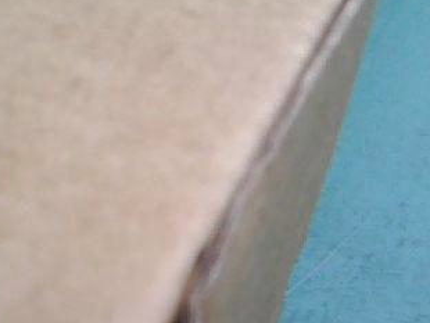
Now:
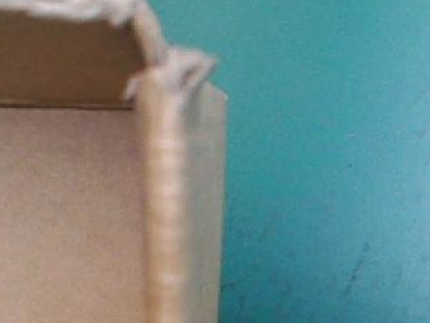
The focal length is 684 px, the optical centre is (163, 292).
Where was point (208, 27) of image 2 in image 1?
out of view
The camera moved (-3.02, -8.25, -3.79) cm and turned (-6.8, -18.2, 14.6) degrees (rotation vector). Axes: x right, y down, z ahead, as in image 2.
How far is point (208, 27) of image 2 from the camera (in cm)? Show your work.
Same point in image 1: out of view, so can't triangulate
Depth by eye: about 36.7 cm
